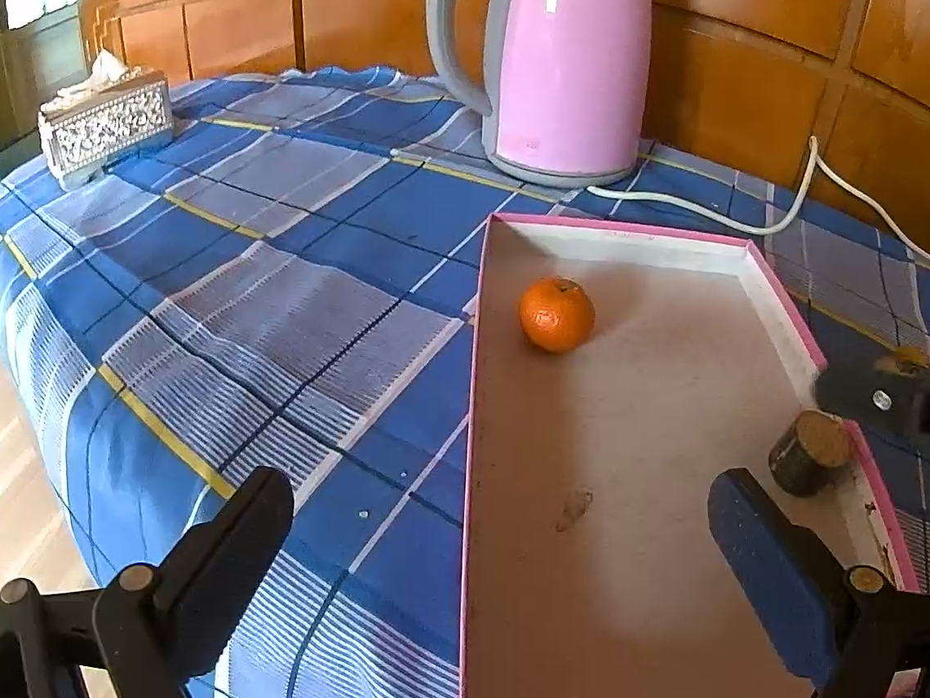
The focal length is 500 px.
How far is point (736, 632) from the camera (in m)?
0.154
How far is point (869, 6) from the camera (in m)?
0.329
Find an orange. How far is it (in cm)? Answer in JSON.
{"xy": [557, 315], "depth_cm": 24.7}
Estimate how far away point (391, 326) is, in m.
0.278
